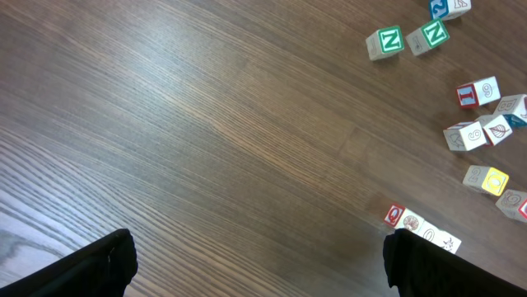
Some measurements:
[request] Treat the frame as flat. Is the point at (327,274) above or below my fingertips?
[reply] below
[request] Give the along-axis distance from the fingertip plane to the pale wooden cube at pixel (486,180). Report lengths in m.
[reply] roughly 0.216 meters
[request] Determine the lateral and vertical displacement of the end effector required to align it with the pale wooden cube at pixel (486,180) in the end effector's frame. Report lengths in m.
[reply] right by 0.285 meters, down by 0.113 meters
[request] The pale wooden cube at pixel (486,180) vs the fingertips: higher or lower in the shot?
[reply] higher
